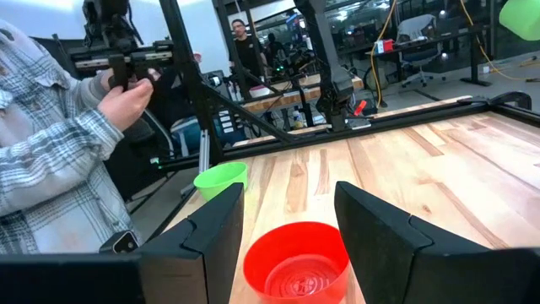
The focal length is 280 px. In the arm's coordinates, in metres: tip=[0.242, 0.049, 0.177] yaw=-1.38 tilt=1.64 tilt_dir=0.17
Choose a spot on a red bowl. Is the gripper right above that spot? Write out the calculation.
Red bowl: at (297, 262)
Where the gripper would land: below the picture
Gap right in the picture ≈ -0.029 m
Gap up in the picture ≈ 0.198 m
Picture right, in the arm's axes = (cos(yaw), sin(yaw)) = (cos(-1.38), sin(-1.38)) = (0.190, -0.982)
Picture up, in the arm's axes = (-sin(yaw), cos(yaw)) = (0.982, 0.190)
Move = gap right × picture right + gap up × picture up = -0.029 × (0.190, -0.982) + 0.198 × (0.982, 0.190) = (0.189, 0.066) m
Target = tip + move = (0.242, 0.049) + (0.189, 0.066) = (0.431, 0.115) m
Length of the move = √(0.189² + 0.066²) = 0.200 m
Lined up (within 0.02 m)? 0.200 ≥ 0.02, so no
